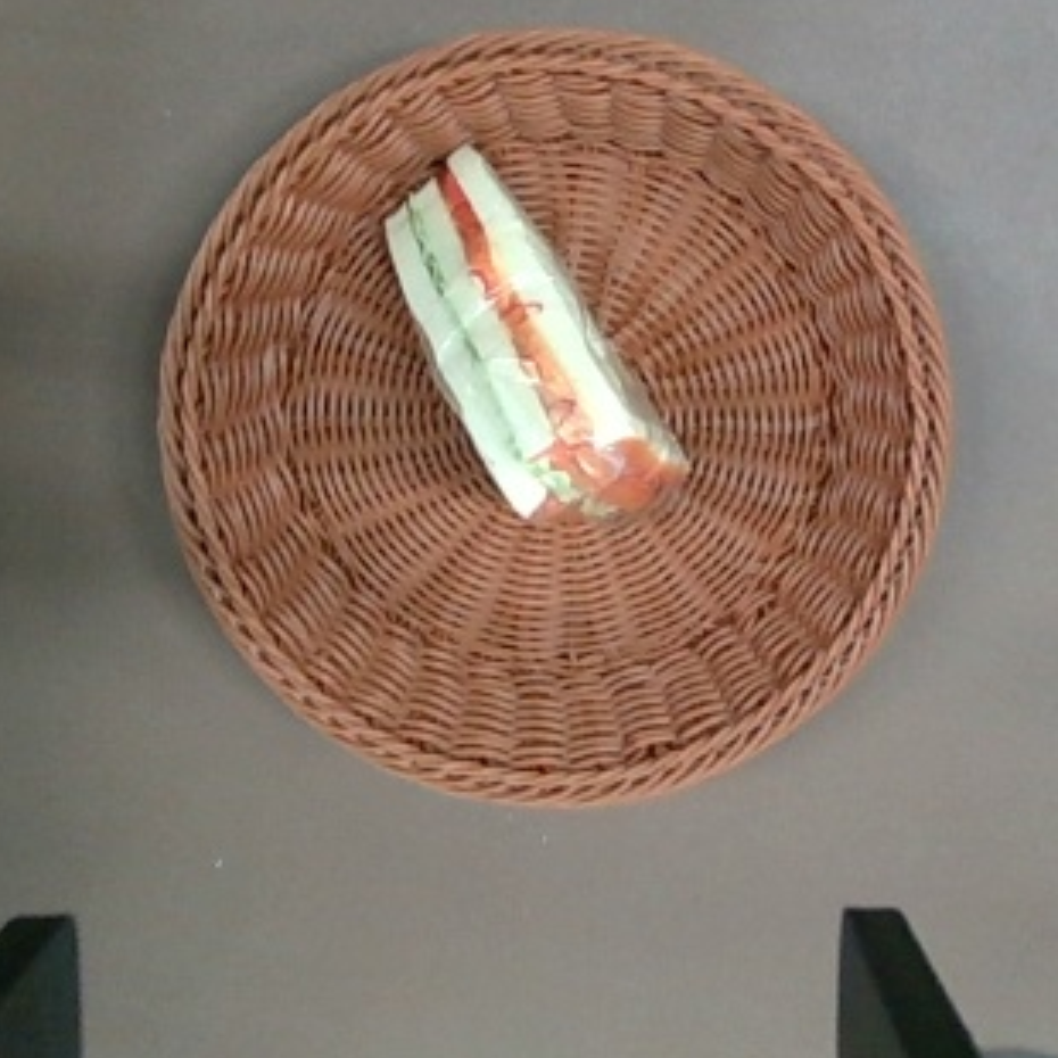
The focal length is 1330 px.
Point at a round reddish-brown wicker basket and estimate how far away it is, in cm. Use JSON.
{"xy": [807, 585], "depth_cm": 52.8}
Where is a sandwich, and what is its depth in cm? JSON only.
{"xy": [527, 380], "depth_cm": 45.7}
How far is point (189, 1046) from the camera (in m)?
0.575
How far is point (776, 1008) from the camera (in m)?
0.587
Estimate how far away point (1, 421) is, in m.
0.536
